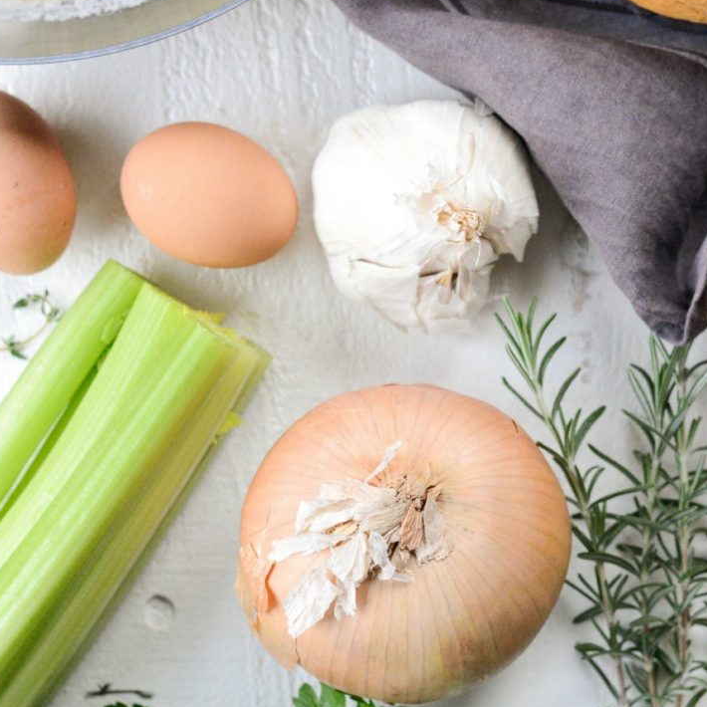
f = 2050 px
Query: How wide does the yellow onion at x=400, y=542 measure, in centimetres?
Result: The true width of the yellow onion at x=400, y=542 is 10.0 cm.
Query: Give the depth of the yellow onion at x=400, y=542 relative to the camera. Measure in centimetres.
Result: From the lens, the yellow onion at x=400, y=542 is about 59.5 cm away.
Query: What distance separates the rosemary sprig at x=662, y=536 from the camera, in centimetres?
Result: In camera coordinates, the rosemary sprig at x=662, y=536 has a depth of 67.2 cm.
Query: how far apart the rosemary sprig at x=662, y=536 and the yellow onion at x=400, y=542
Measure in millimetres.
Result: Measured point to point, the rosemary sprig at x=662, y=536 and the yellow onion at x=400, y=542 are 115 mm apart.
